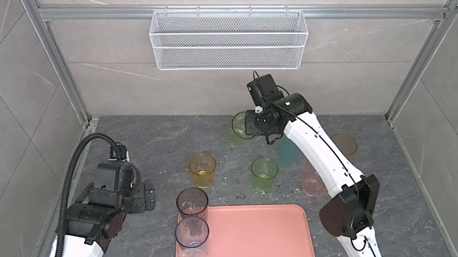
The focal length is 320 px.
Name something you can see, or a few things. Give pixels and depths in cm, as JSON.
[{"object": "blue tall glass", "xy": [191, 233], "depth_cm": 86.0}, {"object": "dark grey tall glass", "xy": [190, 199], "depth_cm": 85.1}, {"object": "green short glass", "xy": [264, 173], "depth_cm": 104.7}]
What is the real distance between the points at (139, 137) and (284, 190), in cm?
54.9
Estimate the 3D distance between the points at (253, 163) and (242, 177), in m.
0.095
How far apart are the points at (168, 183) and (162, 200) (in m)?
0.066
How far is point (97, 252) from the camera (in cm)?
49.5
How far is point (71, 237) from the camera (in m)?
0.486
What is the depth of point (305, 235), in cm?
92.0
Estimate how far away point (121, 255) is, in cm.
89.1
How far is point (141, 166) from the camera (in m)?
1.087
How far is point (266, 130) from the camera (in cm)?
82.5
